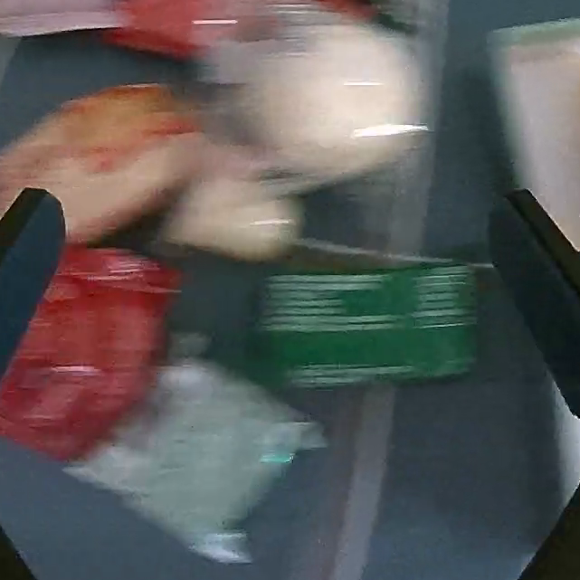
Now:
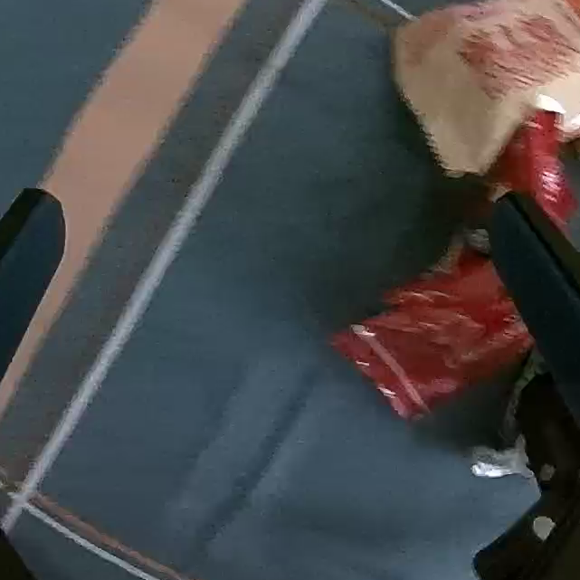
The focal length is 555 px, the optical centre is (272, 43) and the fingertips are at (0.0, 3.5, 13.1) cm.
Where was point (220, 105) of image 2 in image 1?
out of view
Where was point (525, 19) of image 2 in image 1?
[23, 154]
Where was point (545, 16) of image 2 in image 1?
[40, 146]
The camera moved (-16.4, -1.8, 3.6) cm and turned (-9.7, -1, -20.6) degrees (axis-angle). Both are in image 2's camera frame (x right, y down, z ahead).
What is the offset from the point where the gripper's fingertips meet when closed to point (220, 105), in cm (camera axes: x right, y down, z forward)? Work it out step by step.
In image 1: out of view, so can't triangulate
Estimated depth ≈ 17.1 cm
Right of the camera = (x − centre x) × depth ÷ focal length = (220 − 272) × 17.1 ÷ 555 = -1.6 cm
Down from the camera = (y − centre y) × depth ÷ focal length = (105 − 43) × 17.1 ÷ 555 = 1.9 cm
Offset = (right, down, depth) − fingertips = (-1.6, 1.9, 17.1) − (0.0, 3.5, 13.1) = (-1.6, -1.6, 4.0) cm
Would the fingertips close on that exact spot? no
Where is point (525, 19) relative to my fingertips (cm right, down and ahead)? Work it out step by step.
In image 1: (23, 154)
Lens distortion: too large to triangulate
Estimated depth ≈ 15.2 cm
Right of the camera ≈ 7.5 cm
Down from the camera ≈ -0.7 cm
Offset = (right, down, depth) − fingertips = (7.5, -0.7, 15.2) − (0.0, 3.5, 13.1) = (7.5, -4.2, 2.1) cm
Would the fingertips close on that exact spot? no
